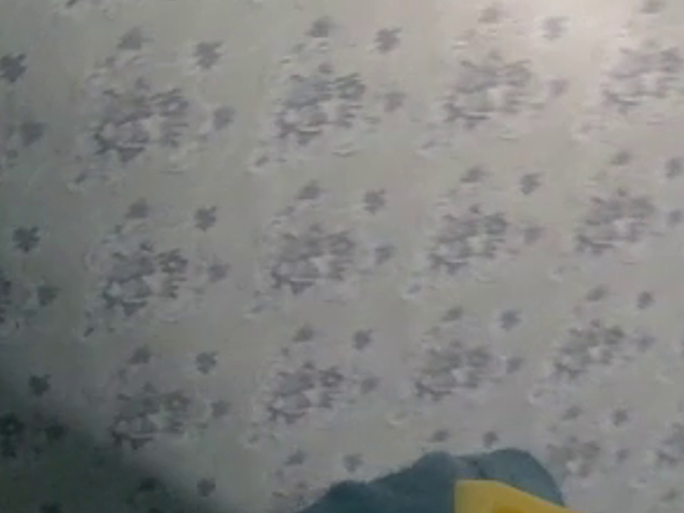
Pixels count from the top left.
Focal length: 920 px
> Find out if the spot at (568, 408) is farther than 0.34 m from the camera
yes
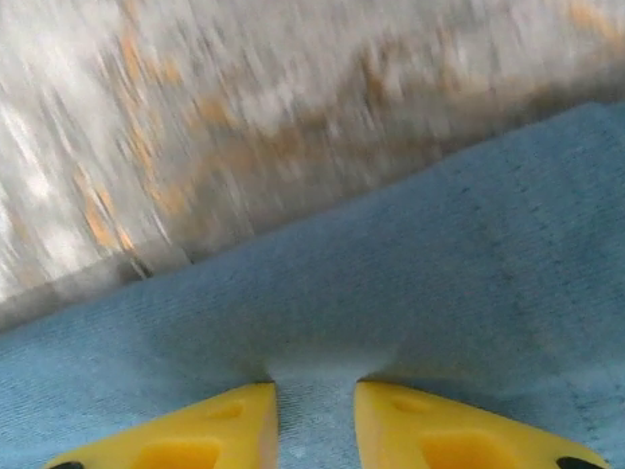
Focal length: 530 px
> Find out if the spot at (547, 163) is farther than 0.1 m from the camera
no
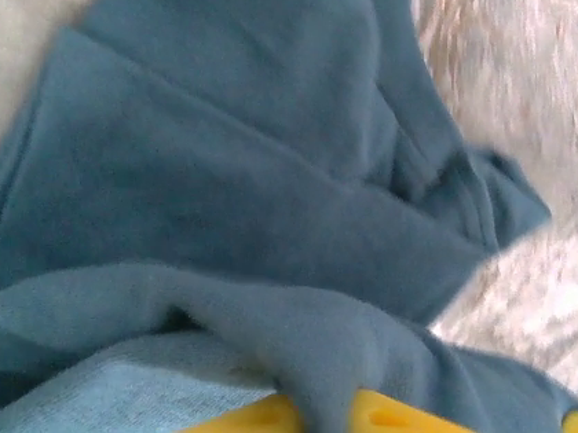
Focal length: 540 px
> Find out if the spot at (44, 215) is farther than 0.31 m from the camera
no
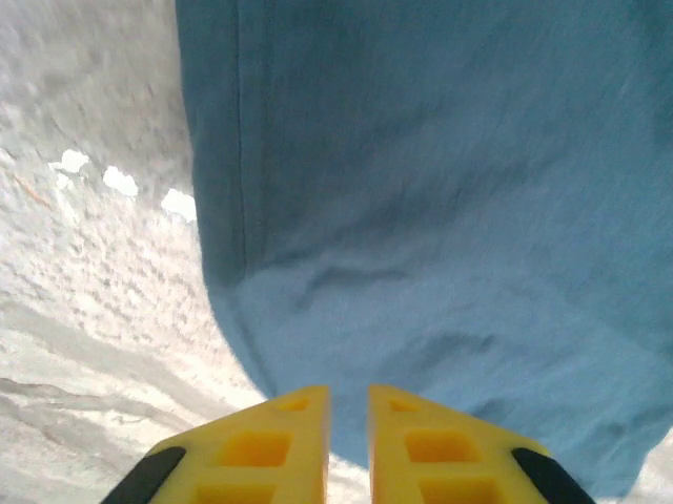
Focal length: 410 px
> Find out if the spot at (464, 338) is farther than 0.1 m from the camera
yes
